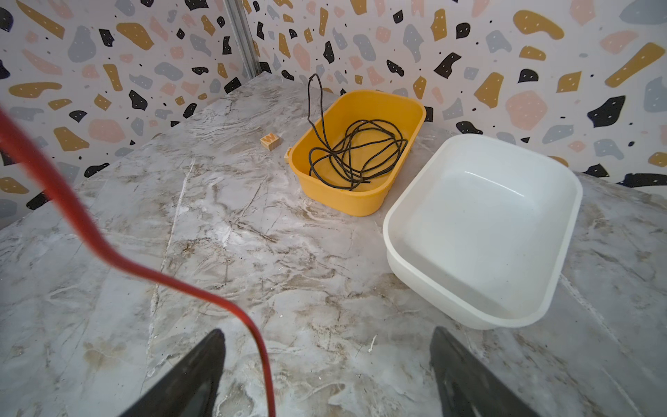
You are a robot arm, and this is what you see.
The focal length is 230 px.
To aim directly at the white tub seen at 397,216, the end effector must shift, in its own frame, down.
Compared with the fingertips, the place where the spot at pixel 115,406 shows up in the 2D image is lower.
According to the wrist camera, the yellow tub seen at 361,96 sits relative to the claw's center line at 2.4 inches up.
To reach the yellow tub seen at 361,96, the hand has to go right.
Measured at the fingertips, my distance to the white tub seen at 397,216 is 8.8 inches.
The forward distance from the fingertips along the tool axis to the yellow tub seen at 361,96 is 17.3 inches.
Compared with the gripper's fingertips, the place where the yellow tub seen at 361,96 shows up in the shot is higher.
